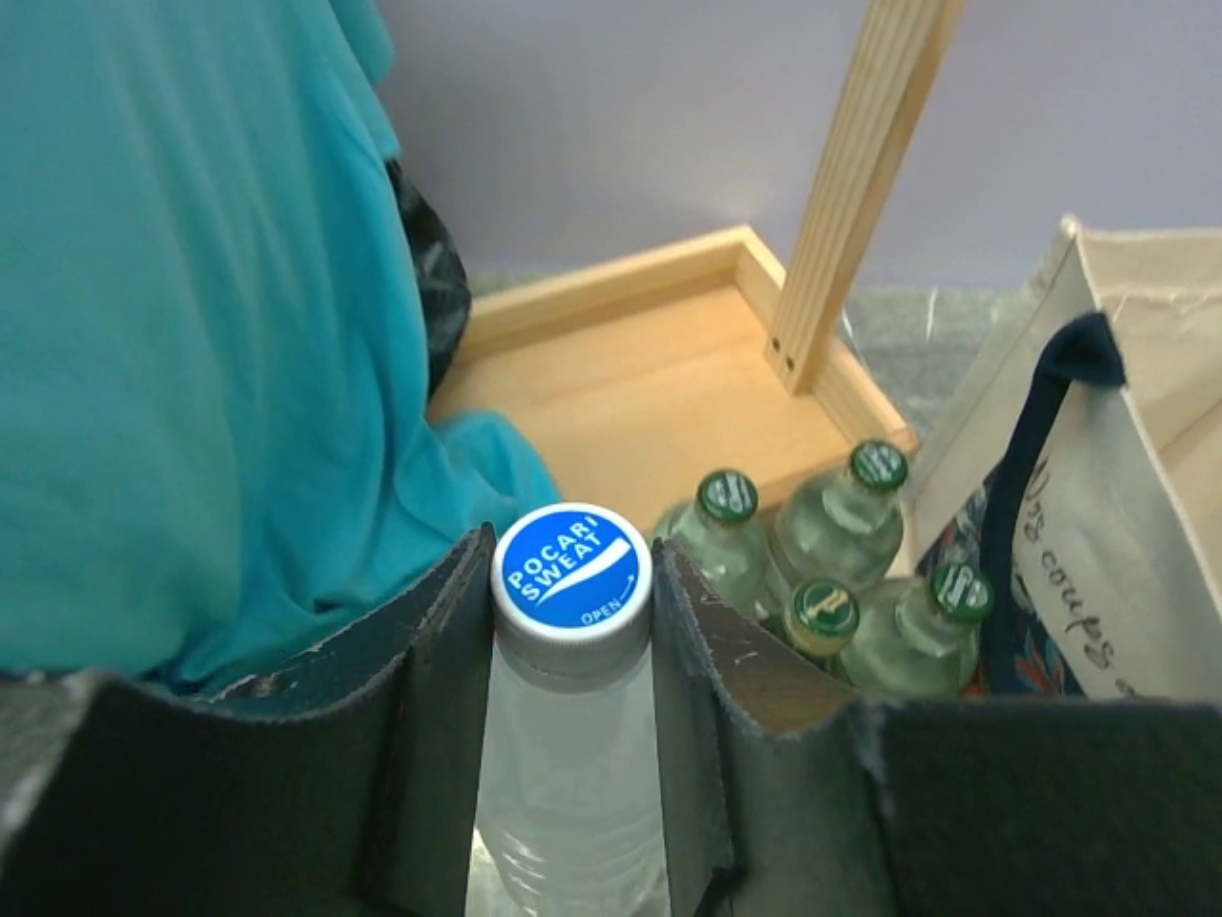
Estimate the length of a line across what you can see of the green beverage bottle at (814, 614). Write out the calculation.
Real size ≈ 2.7 cm
Edges: (792, 598), (850, 641)
Size in pixels = √((850 - 792)² + (641 - 598)²) = 72 px
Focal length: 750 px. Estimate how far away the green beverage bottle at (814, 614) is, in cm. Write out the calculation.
Distance from the camera = focal length · real size / size in pixels = 750 · 2.7 / 72 = 28.1 cm
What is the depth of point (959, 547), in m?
0.403
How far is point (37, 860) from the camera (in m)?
0.030
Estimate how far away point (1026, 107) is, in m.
0.518
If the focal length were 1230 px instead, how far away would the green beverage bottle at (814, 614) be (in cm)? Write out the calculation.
Distance from the camera = focal length · real size / size in pixels = 1230 · 2.7 / 72 = 46.1 cm
